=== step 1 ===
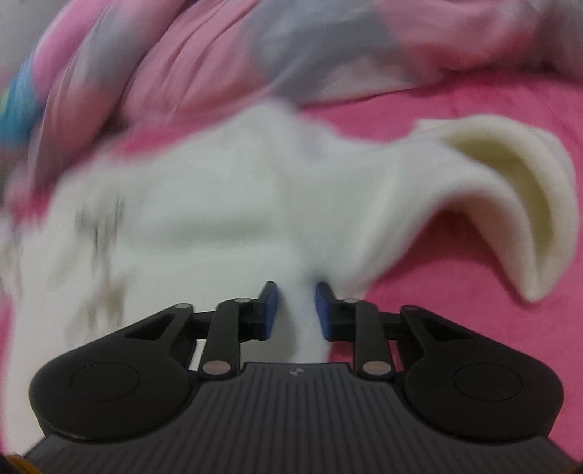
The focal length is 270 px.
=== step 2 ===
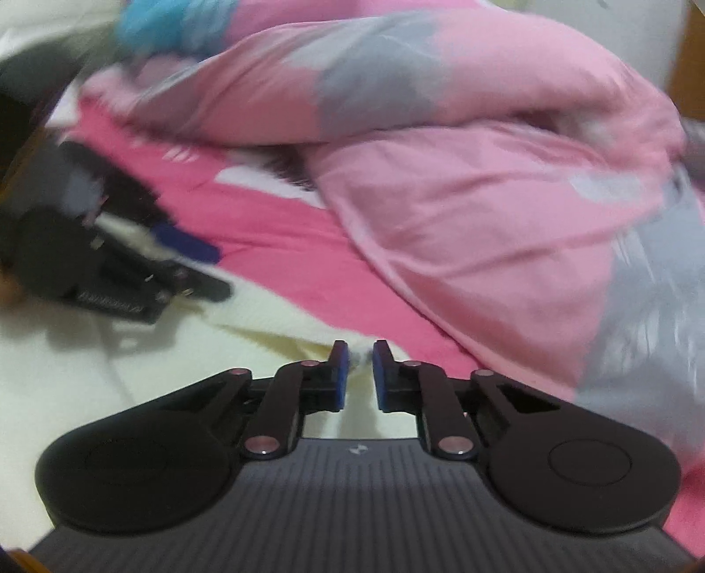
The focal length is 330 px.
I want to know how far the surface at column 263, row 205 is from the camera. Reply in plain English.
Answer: 0.320 metres from the camera.
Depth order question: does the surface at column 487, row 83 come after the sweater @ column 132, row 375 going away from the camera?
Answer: yep
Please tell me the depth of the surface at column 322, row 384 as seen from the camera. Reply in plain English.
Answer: 0.091 metres, roughly.
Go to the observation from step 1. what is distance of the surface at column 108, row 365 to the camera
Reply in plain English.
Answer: Depth: 0.049 metres.
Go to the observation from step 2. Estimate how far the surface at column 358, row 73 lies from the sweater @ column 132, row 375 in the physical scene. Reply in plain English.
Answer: It's about 0.328 metres.
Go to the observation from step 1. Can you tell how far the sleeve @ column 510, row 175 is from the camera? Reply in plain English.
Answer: About 0.115 metres.
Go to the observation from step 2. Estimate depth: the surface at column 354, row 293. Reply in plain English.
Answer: I'd estimate 0.257 metres.
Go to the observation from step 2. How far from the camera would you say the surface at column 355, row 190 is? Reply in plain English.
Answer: Maybe 0.315 metres.
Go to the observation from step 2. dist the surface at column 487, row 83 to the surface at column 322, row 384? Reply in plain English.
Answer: Looks like 0.338 metres.
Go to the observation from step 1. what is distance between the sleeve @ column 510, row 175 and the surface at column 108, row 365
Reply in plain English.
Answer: Roughly 0.191 metres.
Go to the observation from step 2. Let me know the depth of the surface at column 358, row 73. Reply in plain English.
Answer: Approximately 0.295 metres.
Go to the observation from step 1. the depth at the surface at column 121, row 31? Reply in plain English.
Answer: Around 0.267 metres.
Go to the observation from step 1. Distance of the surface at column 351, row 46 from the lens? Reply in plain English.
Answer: The surface at column 351, row 46 sits about 0.193 metres away.
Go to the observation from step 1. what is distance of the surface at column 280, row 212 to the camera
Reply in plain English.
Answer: It's roughly 0.161 metres from the lens.
